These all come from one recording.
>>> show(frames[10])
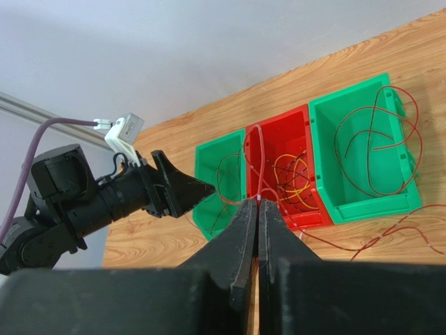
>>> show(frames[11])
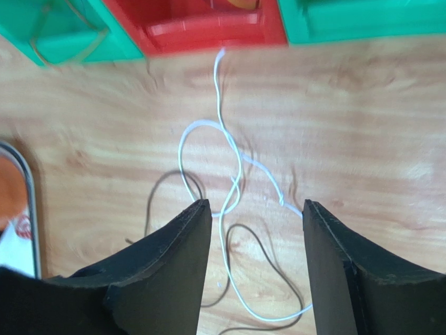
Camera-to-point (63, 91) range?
I'd say 37.2 cm.
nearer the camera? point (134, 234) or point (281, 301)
Point (281, 301) is the nearer one.
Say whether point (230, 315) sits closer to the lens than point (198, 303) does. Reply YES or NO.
NO
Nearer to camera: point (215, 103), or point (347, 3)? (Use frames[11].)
Point (347, 3).
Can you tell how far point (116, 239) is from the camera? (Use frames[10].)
The camera is 88.7 cm from point (116, 239).
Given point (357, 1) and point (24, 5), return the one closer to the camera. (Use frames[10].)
That's point (357, 1).
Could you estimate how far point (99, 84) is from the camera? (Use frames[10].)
That's 77.0 cm.
